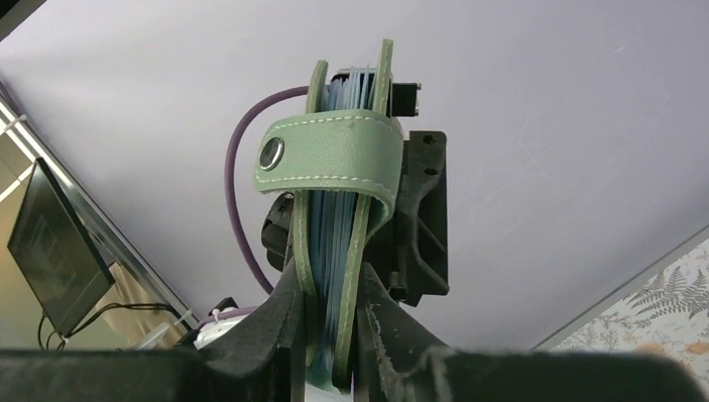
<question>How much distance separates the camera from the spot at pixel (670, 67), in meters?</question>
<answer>0.708 meters</answer>
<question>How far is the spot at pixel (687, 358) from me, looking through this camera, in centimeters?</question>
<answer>49.0 centimeters</answer>
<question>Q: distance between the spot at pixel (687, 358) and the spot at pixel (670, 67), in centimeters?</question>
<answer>45.6 centimeters</answer>
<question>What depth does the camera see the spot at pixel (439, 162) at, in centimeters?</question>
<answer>25.4 centimeters</answer>
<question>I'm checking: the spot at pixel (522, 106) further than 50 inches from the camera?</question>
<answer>no</answer>
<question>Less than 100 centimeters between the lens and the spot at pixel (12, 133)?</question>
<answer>yes</answer>
